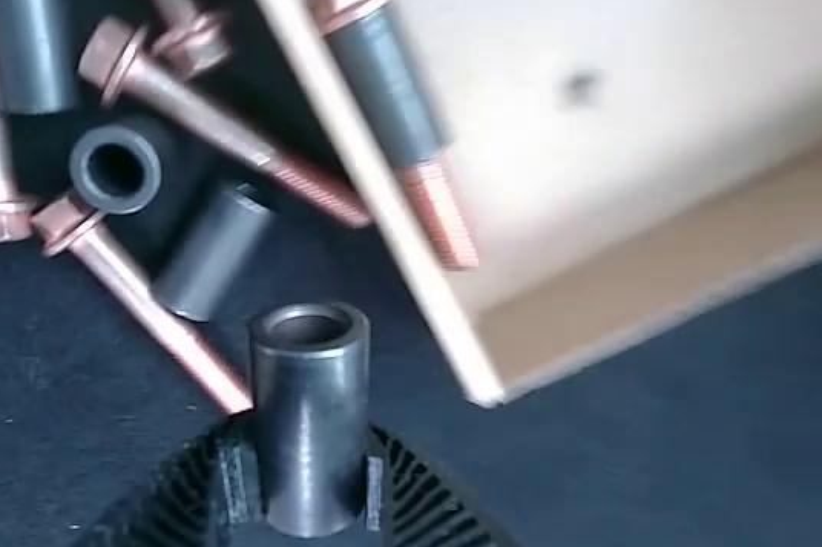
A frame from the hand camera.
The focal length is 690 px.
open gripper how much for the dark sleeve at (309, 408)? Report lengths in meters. Roughly 0.019 meters.
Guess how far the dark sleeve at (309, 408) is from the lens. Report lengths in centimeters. It's roughly 11.3 centimeters from the lens.
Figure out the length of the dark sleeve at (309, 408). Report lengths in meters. It's about 0.042 meters long.
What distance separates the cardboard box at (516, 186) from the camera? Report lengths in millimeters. Close to 179 millimeters.
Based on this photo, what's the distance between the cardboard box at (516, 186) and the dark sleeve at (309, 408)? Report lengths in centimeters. Just about 9.7 centimeters.
